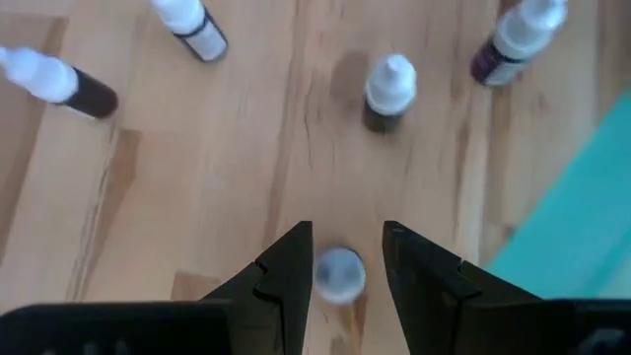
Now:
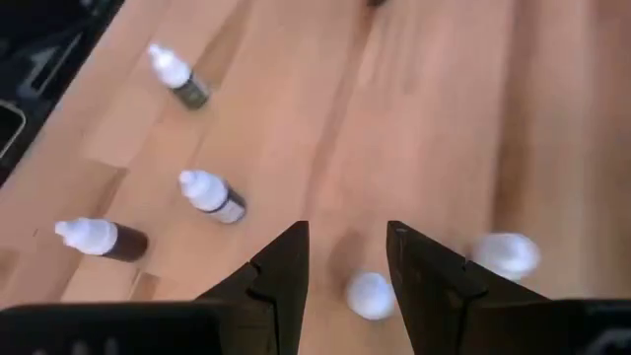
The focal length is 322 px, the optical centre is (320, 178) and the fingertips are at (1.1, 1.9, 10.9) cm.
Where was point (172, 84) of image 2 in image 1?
out of view
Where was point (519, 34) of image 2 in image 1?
out of view
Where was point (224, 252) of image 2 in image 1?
[209, 99]
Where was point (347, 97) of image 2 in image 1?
out of view
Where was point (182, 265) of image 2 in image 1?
[164, 114]
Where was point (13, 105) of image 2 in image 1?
out of view
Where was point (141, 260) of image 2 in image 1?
[113, 117]
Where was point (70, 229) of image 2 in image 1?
[12, 60]
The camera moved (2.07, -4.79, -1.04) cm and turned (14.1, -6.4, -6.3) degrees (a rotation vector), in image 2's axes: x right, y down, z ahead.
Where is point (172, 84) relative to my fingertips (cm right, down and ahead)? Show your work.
In image 1: out of view, so can't triangulate
Estimated depth ≈ 20.1 cm
Right of the camera = (x - centre x) · depth / focal length = (172 - 320) · 20.1 / 322 = -9.2 cm
Down from the camera = (y - centre y) · depth / focal length = (84 - 178) · 20.1 / 322 = -5.9 cm
From the fingertips = (right, down, depth) - fingertips = (-9.2, -5.9, 20.1) - (1.1, 1.9, 10.9) = (-10.3, -7.8, 9.2) cm
If I closed now, would that point be between the fingertips? no
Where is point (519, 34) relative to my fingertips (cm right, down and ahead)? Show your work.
In image 1: out of view, so can't triangulate
Estimated depth ≈ 20.3 cm
Right of the camera ≈ 12.7 cm
Down from the camera ≈ -9.3 cm
From the fingertips = (right, down, depth) - fingertips = (12.7, -9.3, 20.3) - (1.1, 1.9, 10.9) = (11.6, -11.2, 9.4) cm
If I closed now, would that point be between the fingertips? no
